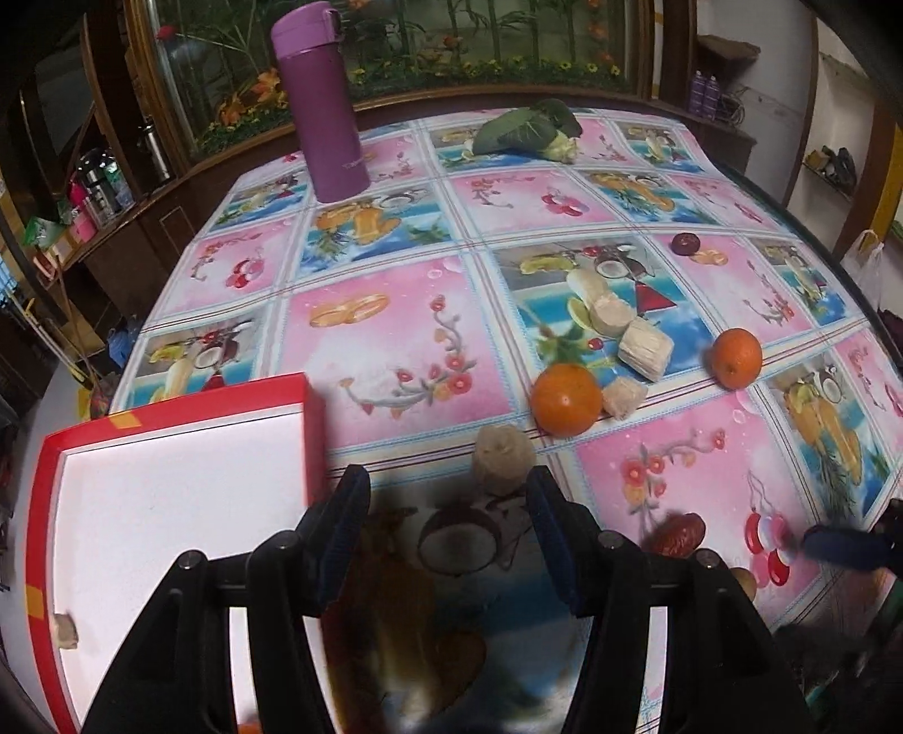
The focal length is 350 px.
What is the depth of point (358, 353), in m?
0.191
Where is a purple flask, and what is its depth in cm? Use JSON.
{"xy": [325, 102], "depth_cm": 23.3}
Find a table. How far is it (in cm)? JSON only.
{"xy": [395, 316], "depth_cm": 20.5}
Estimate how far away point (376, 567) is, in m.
0.125
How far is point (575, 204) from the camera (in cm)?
27.0
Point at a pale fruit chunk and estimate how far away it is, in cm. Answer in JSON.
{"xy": [502, 460], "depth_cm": 13.2}
